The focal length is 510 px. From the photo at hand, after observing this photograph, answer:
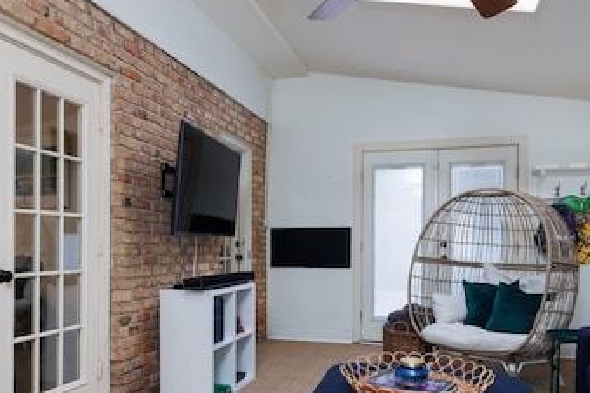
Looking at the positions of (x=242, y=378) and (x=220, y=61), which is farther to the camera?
(x=220, y=61)

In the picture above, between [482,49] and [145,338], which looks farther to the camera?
[482,49]

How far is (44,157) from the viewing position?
2736 mm

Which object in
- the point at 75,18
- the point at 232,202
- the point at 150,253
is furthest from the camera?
the point at 232,202

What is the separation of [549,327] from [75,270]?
3265 millimetres

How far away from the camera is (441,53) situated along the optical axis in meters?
4.36

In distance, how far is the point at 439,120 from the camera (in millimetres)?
5199

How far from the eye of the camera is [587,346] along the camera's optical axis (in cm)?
259

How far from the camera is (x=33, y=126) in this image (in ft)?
8.74

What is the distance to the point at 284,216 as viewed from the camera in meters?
5.58

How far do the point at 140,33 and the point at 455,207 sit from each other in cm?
326

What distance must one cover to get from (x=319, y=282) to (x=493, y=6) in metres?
3.48

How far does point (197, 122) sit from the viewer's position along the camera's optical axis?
4.10 m

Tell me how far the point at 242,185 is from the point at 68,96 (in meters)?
2.48

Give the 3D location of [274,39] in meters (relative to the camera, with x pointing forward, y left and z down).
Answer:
(4.70, 0.18, -1.37)

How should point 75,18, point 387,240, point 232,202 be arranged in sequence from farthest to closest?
point 387,240, point 232,202, point 75,18

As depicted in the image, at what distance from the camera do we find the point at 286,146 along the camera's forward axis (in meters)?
5.66

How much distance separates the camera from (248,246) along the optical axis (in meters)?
5.16

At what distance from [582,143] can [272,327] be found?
3.62 metres

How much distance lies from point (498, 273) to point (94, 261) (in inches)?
126

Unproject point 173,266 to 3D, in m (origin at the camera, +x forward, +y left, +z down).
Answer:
(3.69, 0.88, 0.53)

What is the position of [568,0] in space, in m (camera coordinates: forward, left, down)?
(3.15, -1.65, -1.16)

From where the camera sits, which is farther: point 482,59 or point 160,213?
point 482,59
